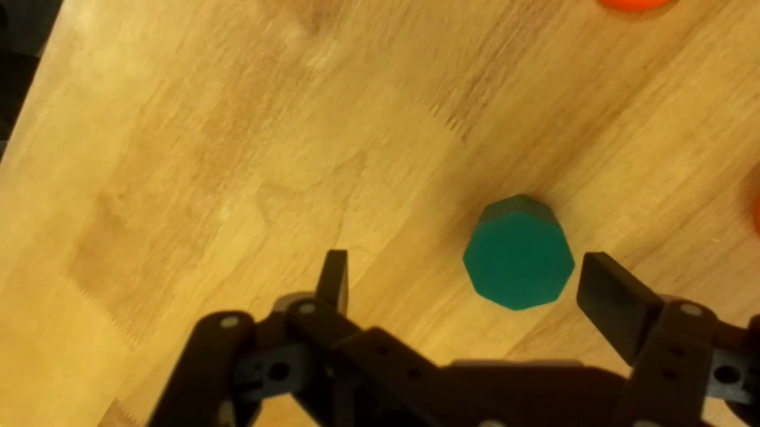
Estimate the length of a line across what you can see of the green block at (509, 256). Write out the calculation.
Real size: about 3.7 cm
Edge pixels: (467, 272), (565, 237)
Size in pixels = sqrt((565 - 467)^2 + (272 - 237)^2) = 104 px
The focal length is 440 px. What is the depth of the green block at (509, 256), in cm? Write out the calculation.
Distance from the camera = focal length * real size / size in pixels = 440 * 3.7 / 104 = 15.7 cm
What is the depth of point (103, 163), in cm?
25.6
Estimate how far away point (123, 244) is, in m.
0.263
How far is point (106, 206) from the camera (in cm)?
26.1
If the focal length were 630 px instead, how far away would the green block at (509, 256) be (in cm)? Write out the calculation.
Distance from the camera = focal length * real size / size in pixels = 630 * 3.7 / 104 = 22.4 cm
